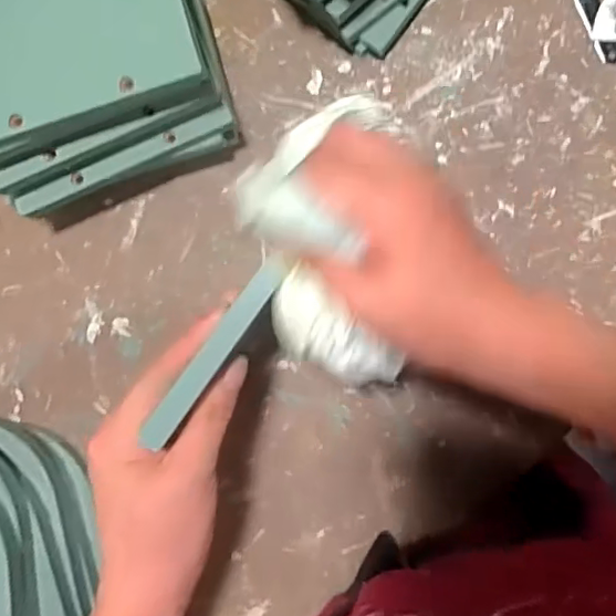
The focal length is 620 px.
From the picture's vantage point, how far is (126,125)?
15.20 inches

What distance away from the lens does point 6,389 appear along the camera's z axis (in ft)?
1.598

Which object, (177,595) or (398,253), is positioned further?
(177,595)

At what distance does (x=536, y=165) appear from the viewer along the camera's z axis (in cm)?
42.1

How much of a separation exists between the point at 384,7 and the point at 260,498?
346 millimetres

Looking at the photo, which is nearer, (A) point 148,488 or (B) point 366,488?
(A) point 148,488

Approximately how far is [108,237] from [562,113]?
34.6 cm

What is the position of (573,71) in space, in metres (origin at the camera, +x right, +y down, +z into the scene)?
(0.199, -0.175, 0.416)

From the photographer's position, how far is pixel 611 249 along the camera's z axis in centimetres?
41.0

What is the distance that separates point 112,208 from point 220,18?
0.168m

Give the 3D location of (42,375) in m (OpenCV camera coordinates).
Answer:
(-0.180, 0.039, 0.485)

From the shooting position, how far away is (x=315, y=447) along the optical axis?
0.446 metres

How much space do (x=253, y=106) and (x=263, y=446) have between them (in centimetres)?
23.9

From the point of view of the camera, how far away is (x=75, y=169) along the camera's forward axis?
40.8 cm

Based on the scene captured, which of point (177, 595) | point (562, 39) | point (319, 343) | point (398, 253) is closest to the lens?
point (398, 253)

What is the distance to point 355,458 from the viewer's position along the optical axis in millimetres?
441

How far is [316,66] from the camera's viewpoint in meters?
0.452

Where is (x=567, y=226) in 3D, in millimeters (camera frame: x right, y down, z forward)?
(185, -58, 417)

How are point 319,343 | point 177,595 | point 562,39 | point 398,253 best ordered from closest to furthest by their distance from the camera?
point 398,253 → point 319,343 → point 177,595 → point 562,39

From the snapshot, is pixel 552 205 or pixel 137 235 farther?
pixel 137 235

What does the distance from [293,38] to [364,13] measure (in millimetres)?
72

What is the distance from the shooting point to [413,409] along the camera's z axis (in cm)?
43.4

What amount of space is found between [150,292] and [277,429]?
0.430ft
